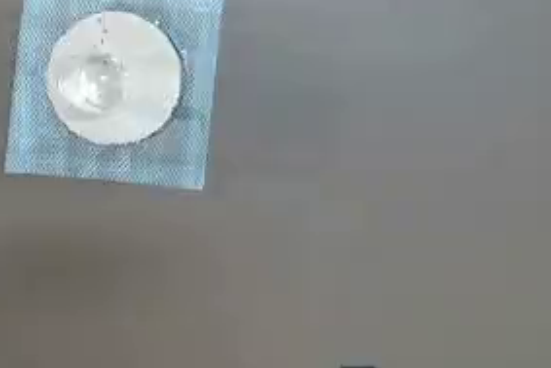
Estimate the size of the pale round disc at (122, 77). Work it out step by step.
Real size: about 8.2 cm
Opposite edges: (47, 77), (180, 77)
Apparent size = 180 - 47 = 133 px
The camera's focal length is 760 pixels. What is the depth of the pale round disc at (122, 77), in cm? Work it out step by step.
Depth = focal length * real size / apparent size = 760 * 8.2 / 133 = 46.9 cm
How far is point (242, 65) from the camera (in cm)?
59.2
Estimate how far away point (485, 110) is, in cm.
58.8
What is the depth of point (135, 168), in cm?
47.6
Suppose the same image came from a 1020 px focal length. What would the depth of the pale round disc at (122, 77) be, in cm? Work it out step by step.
Depth = focal length * real size / apparent size = 1020 * 8.2 / 133 = 62.9 cm
